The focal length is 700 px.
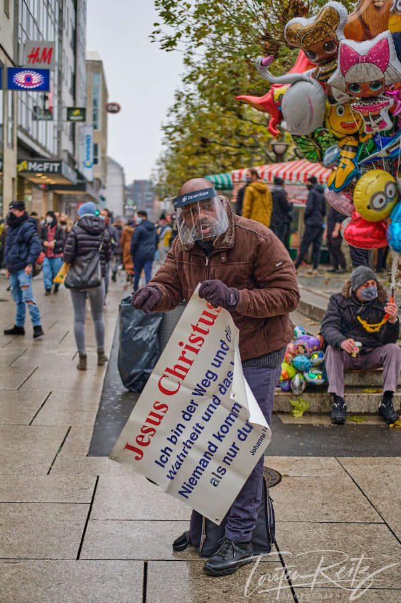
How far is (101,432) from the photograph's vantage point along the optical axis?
5629mm

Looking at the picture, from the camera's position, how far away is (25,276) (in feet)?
31.2

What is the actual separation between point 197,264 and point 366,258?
6.41 m

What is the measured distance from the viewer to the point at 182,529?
3.86 m

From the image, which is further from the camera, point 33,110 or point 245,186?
point 33,110

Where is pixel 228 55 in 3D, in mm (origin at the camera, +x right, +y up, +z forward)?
(422, 3645, 10344)

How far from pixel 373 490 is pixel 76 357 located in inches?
193

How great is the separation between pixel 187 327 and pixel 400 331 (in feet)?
16.0

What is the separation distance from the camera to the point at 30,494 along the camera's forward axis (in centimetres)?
423

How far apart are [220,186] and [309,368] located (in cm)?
1200

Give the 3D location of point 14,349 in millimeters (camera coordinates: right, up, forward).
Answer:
(-2378, -606, 8891)

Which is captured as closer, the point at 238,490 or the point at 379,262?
the point at 238,490

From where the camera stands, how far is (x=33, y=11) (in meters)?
15.8

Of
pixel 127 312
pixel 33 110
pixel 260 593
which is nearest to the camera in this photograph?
pixel 260 593

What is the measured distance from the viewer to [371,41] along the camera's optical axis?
16.9ft

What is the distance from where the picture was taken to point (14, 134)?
25.0 meters

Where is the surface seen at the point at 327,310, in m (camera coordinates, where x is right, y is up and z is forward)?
(1.16, -0.08, 6.33)

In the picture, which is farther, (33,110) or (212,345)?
(33,110)

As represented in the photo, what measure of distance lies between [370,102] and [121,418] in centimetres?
333

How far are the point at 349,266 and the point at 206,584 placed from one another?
50.6 feet

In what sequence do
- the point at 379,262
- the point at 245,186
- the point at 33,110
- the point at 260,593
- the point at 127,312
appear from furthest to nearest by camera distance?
the point at 33,110 > the point at 379,262 > the point at 245,186 > the point at 127,312 > the point at 260,593

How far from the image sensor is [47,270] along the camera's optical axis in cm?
1545

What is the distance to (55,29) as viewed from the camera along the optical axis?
2575 cm
